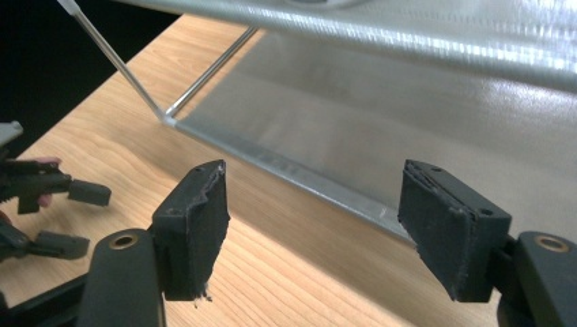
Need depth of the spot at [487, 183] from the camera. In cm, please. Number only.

26.2

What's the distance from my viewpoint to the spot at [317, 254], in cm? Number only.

26.6

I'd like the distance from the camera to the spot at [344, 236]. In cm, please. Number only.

26.8

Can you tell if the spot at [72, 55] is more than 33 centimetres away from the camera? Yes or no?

Yes.

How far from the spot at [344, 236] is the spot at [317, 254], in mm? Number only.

29

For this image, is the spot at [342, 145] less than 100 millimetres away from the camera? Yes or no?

No.

